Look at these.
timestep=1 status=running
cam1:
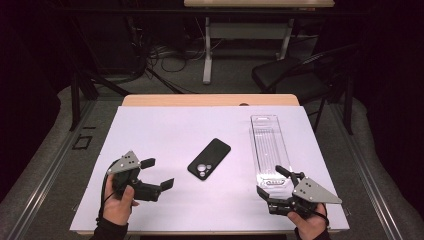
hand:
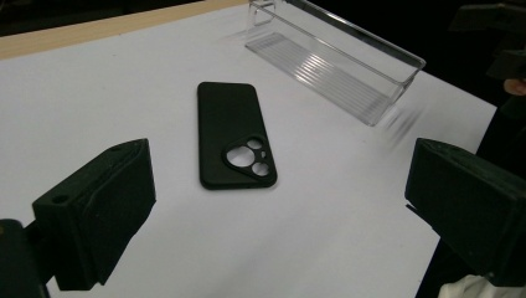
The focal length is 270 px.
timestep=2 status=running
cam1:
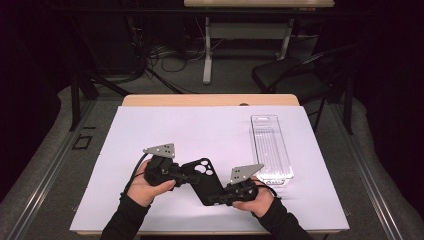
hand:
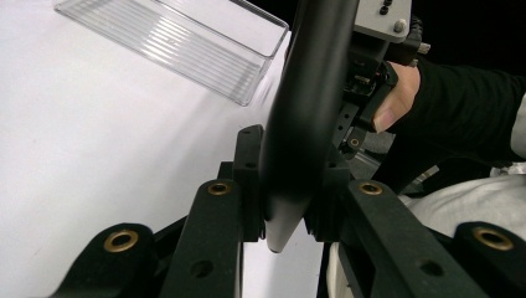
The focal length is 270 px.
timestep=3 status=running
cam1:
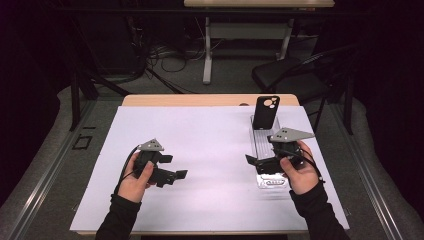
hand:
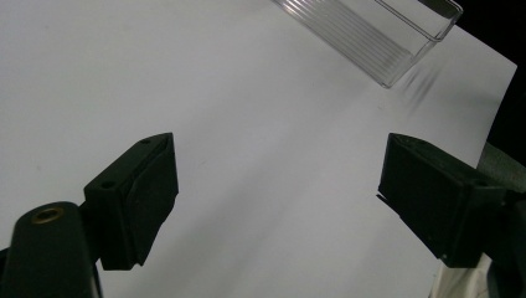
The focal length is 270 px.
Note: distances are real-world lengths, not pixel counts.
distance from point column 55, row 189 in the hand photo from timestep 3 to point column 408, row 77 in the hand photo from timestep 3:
381 mm.
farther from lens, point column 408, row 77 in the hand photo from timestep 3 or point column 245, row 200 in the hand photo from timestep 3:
Point column 408, row 77 in the hand photo from timestep 3.
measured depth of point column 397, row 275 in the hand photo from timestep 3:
211 mm.
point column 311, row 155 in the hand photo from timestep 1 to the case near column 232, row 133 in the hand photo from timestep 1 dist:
96 mm.
